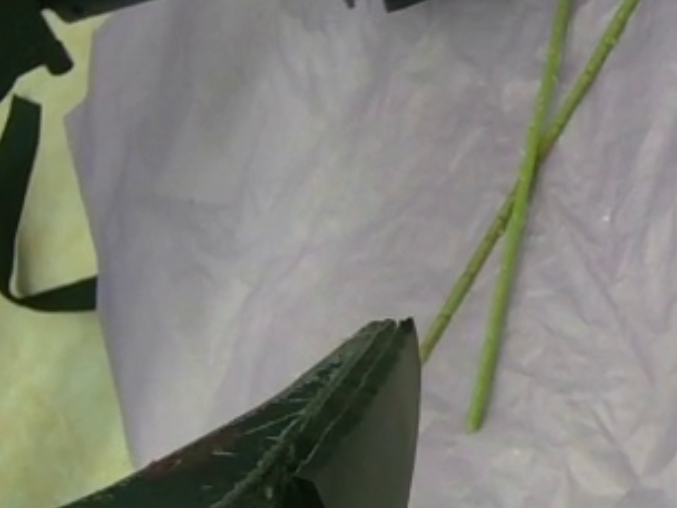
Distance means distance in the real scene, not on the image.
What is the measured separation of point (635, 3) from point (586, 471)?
20.0 cm

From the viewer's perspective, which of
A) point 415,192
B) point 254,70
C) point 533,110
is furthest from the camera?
point 254,70

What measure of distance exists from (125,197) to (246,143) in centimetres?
9.4

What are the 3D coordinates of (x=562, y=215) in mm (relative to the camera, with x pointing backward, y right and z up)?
(-404, 96, 16)

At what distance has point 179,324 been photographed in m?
0.550

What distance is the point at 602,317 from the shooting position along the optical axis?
378mm

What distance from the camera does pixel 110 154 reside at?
63.2cm

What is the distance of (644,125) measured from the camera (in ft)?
1.253

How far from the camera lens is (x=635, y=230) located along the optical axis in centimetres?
37.5

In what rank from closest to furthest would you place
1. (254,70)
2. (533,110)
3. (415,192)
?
(533,110), (415,192), (254,70)

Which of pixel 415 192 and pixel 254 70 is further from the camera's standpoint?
pixel 254 70

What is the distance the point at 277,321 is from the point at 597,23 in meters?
0.216

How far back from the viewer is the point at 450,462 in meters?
0.412

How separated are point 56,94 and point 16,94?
4.7 cm

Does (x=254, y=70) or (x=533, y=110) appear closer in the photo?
(x=533, y=110)

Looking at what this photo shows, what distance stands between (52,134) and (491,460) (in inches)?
16.61

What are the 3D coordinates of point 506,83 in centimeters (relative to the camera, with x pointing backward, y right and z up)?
(-44.0, 7.8, 7.9)

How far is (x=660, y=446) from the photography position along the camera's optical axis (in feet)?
1.140

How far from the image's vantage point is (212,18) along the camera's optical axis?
57.3 cm

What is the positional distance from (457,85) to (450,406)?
15.2cm

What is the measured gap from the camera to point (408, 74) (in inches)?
18.92

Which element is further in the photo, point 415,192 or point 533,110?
point 415,192

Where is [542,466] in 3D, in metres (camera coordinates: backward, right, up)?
(-0.381, 0.081, -0.085)
